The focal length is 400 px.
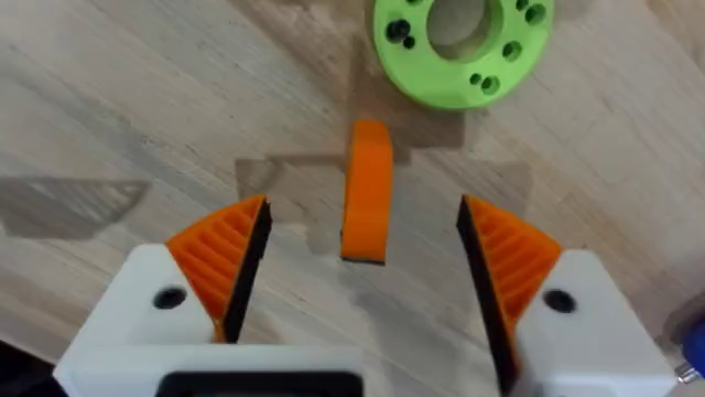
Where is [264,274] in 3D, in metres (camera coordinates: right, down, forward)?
(-0.065, 0.057, 0.282)

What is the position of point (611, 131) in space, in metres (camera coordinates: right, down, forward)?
(0.155, -0.037, 0.245)

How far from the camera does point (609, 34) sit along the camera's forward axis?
222mm

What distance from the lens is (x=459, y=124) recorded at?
0.24 meters

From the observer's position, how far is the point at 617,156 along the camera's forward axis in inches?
9.88

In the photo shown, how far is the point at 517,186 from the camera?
0.848 feet

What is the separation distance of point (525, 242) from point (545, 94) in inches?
4.19

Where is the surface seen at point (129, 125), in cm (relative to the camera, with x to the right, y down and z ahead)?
(-13.5, -4.0, 23.8)

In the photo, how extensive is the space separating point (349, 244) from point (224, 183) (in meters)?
0.12

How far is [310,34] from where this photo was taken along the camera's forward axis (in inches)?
8.63

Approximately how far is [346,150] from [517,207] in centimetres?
11.9

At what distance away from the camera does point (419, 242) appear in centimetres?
27.4

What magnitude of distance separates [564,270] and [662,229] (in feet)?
0.55

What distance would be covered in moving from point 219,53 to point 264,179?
0.08 meters

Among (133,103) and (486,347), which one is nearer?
(133,103)

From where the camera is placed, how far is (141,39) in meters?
0.22

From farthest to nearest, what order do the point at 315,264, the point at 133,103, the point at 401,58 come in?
the point at 315,264
the point at 133,103
the point at 401,58

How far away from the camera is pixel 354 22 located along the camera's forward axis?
21.7cm

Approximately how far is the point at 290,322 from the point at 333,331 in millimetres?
33

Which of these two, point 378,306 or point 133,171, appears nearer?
point 133,171

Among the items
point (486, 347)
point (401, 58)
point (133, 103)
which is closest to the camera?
point (401, 58)

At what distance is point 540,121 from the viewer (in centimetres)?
24.2
